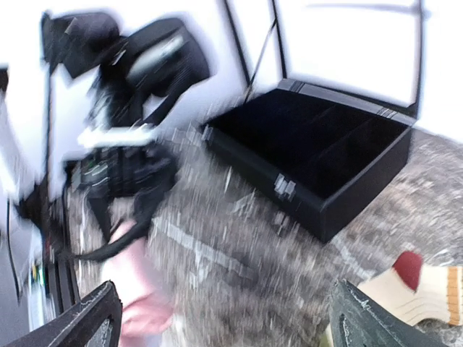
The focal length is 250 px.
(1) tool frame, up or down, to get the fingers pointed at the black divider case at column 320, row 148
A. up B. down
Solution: B
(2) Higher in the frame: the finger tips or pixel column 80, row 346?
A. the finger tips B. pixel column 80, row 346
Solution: A
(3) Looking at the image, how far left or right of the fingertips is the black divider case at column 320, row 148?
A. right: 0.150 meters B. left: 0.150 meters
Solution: A
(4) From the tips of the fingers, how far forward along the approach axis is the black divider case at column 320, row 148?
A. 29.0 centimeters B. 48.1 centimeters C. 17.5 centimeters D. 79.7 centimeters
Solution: A
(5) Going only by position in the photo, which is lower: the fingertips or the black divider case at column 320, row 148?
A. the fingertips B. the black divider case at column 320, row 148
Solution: A
